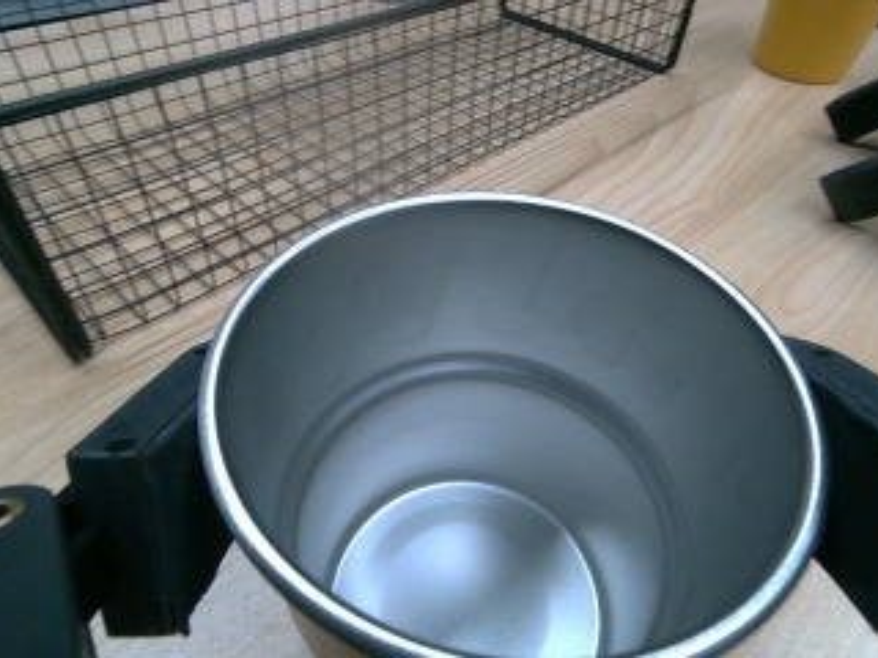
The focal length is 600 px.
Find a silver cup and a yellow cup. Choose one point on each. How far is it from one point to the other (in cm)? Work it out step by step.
Silver cup: at (514, 453), depth ≈ 13.4 cm
Yellow cup: at (813, 31), depth ≈ 35.7 cm
Offset in the image plane ≈ 29.4 cm
Depth offset = 35.7 - 13.4 = 22.3 cm
Straight-line distance = √(offset in the image plane² + depth offset²) = √(29.4² + 22.3²) = 36.9 cm
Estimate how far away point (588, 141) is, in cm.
31.0
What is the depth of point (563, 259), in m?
0.096
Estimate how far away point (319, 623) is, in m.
0.048
